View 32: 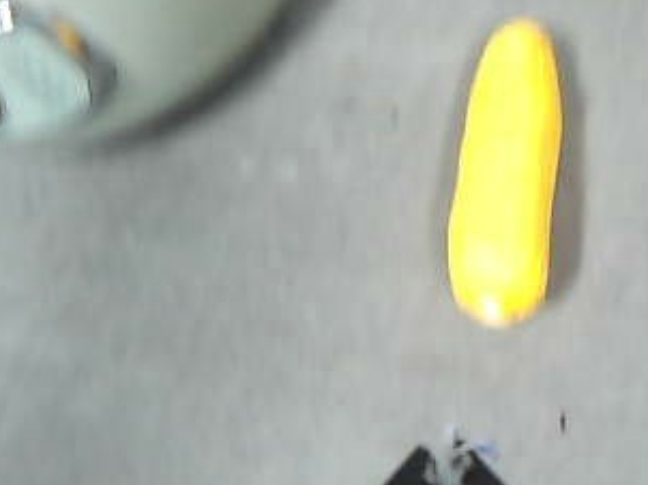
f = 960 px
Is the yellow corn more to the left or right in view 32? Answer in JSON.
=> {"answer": "right"}
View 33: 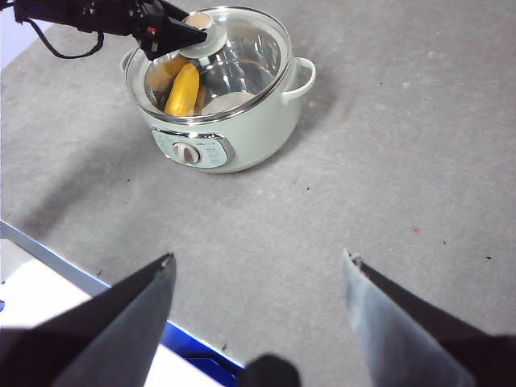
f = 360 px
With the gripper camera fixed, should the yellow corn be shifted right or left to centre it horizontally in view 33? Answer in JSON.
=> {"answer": "right"}
